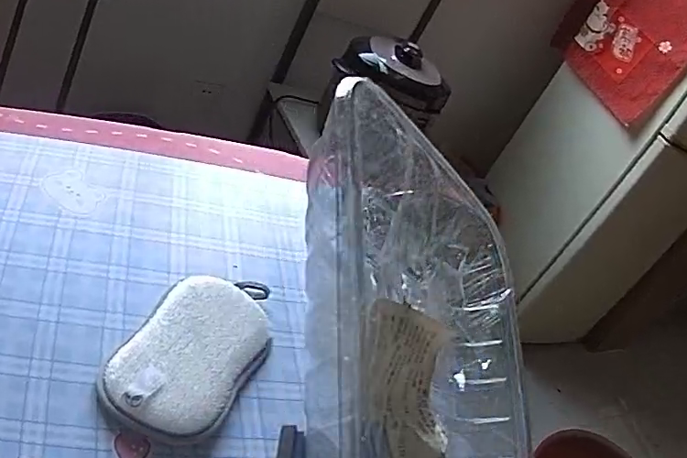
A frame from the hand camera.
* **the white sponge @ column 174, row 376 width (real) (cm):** 8.6
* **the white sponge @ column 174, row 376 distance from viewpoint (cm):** 37.6
